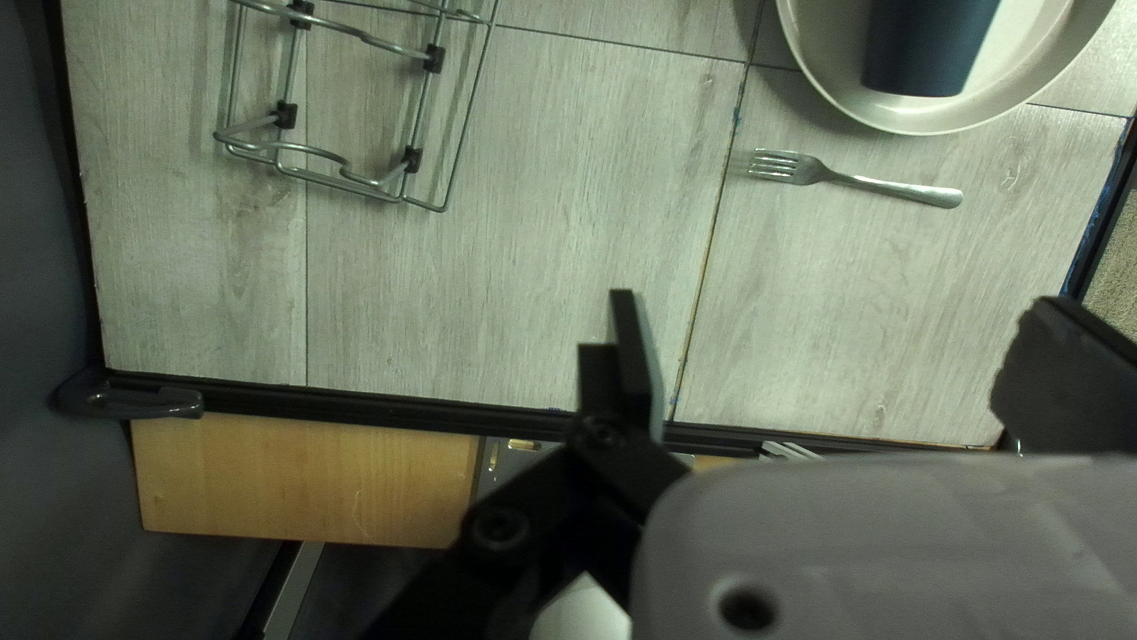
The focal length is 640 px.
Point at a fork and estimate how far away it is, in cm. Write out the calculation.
Location: (791, 168)
Endpoints: (751, 160), (961, 200)
Apparent size = √((961 − 751)² + (200 − 160)²) = 214 px
Actual size ≈ 17.3 cm
Distance = focal length × actual size / apparent size = 640 × 17.3 / 214 = 51.7 cm
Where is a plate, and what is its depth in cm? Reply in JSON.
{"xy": [1040, 32], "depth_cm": 45.9}
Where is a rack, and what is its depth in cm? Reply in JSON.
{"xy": [357, 183], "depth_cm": 47.2}
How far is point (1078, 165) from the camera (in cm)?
49.7
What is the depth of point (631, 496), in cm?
9.4
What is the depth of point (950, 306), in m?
0.535
